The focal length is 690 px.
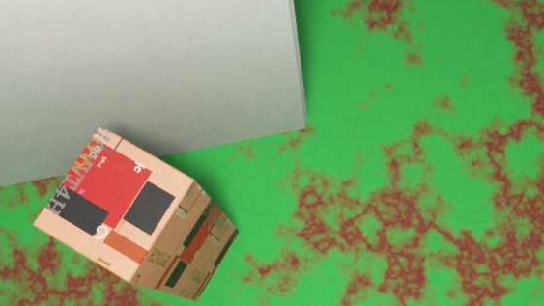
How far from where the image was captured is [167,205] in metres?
0.432

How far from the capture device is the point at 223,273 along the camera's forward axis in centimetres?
63.0

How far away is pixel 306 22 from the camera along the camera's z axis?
27.10 inches

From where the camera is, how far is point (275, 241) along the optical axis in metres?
0.634

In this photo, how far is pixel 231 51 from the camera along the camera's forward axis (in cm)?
47.1

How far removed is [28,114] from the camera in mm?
516

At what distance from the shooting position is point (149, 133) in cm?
59.9

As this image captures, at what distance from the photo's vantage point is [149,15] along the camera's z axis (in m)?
0.408
